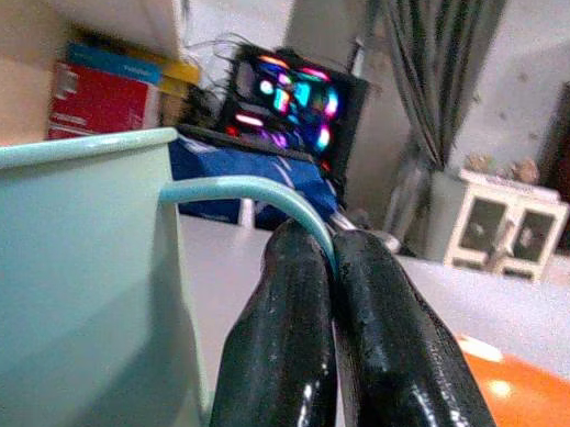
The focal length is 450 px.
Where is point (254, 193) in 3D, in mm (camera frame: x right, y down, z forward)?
(-7, -4, 97)

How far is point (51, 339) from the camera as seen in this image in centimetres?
7.9

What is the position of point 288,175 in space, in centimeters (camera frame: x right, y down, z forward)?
(0.7, -7.2, 84.5)

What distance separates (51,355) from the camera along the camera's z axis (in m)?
0.08

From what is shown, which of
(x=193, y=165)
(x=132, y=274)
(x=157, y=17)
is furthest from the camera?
(x=193, y=165)

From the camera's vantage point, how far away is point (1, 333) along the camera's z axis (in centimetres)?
7.3

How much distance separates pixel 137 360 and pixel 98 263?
0.02 m

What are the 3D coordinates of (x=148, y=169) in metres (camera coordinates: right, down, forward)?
(-0.029, -0.009, 0.095)

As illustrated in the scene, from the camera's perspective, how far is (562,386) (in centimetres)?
39.1

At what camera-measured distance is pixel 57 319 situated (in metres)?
0.08

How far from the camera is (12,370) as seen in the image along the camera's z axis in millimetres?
75

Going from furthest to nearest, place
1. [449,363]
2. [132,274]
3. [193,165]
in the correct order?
[193,165], [132,274], [449,363]

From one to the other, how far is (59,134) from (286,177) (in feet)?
1.27

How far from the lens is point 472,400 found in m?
0.06

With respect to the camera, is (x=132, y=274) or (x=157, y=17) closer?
(x=132, y=274)

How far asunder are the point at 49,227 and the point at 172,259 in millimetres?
31

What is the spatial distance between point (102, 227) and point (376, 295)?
52mm

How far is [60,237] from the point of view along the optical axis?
0.08 metres

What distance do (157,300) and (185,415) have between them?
1.23 inches

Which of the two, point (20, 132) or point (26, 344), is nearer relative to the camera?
point (26, 344)

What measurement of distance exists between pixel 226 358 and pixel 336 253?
0.099 ft

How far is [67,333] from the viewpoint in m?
0.08

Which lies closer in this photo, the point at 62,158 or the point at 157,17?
the point at 62,158
